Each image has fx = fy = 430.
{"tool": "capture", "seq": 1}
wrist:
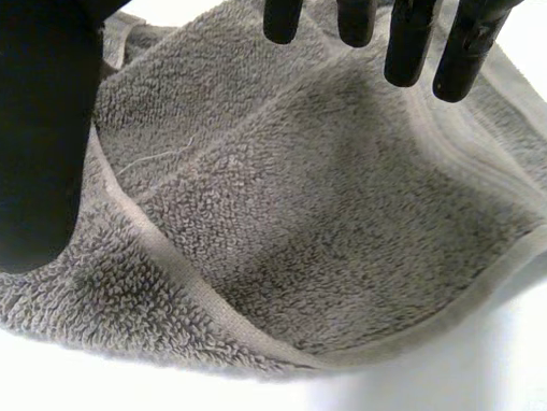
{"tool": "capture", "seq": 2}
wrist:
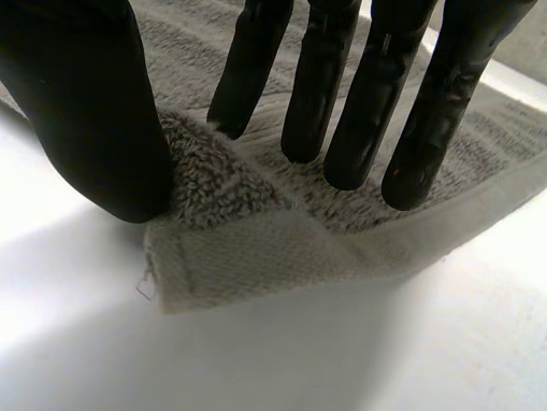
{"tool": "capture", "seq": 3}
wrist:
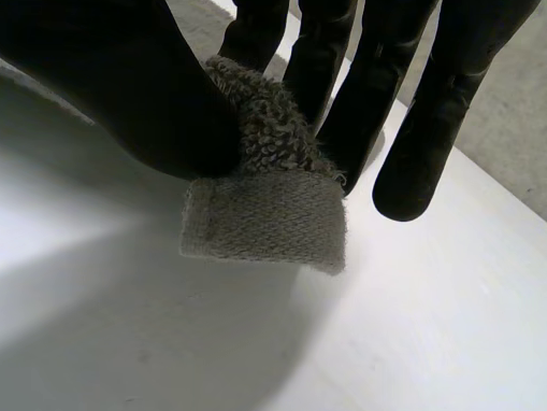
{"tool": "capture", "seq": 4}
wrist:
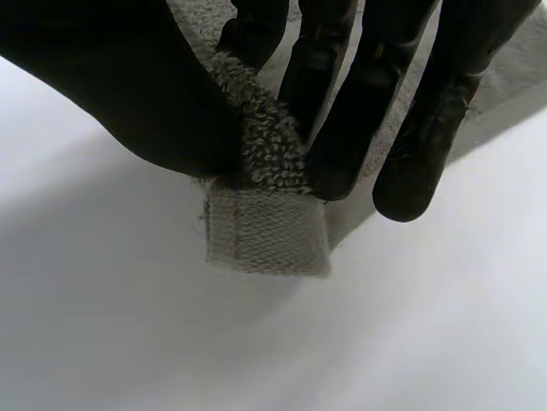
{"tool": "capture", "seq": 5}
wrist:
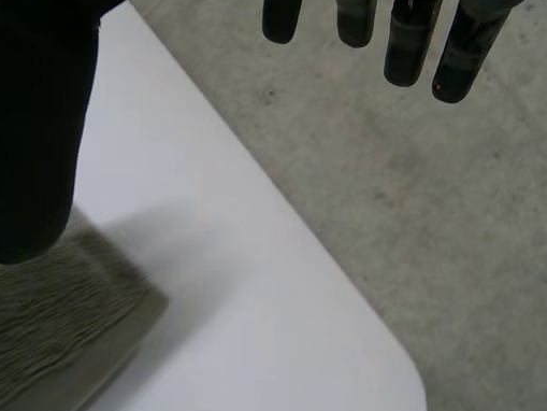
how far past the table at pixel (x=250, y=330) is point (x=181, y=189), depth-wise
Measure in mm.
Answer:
around 53mm
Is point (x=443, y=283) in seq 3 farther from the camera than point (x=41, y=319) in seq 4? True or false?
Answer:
true
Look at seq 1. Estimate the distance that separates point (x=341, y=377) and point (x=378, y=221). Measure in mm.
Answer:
around 71mm
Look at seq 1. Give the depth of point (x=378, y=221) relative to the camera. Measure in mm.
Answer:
around 177mm
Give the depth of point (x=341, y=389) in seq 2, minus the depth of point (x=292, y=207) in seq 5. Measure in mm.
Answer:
-504mm
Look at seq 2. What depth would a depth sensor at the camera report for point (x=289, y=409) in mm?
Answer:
around 92mm
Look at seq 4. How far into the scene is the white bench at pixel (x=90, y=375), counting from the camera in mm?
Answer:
around 209mm
